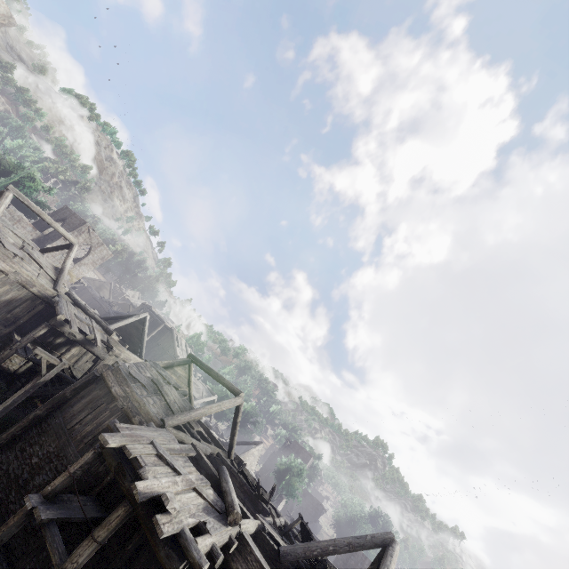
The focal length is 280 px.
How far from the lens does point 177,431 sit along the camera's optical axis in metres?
12.6

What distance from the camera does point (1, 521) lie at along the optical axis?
10438mm

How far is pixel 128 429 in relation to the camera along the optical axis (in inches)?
383

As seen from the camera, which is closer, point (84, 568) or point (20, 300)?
point (84, 568)

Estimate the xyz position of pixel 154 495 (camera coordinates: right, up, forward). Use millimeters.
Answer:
(-3530, -5723, 7711)

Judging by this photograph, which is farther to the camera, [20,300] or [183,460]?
[20,300]

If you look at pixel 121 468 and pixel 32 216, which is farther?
pixel 32 216

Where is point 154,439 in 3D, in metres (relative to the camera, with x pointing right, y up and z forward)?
(-4.60, -5.48, 10.05)

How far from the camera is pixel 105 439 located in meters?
8.51

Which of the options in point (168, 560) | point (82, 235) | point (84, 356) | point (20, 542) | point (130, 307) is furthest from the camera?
point (130, 307)

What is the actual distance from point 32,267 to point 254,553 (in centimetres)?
1939

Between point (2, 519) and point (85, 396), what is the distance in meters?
4.54

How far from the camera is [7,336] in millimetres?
17047

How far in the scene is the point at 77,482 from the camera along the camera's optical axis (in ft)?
35.6

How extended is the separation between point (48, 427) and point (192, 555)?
9.68 m

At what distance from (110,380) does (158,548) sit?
816 centimetres

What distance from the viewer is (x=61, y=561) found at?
7.57 m

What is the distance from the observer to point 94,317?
2133cm

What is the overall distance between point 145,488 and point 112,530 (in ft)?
5.43

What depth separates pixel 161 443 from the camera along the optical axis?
1034 cm

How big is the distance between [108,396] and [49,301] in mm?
9414

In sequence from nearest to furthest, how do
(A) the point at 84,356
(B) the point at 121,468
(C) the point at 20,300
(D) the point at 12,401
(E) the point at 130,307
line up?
(B) the point at 121,468, (D) the point at 12,401, (C) the point at 20,300, (A) the point at 84,356, (E) the point at 130,307

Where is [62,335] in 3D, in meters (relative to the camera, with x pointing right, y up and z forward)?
(-14.96, -3.45, 19.19)
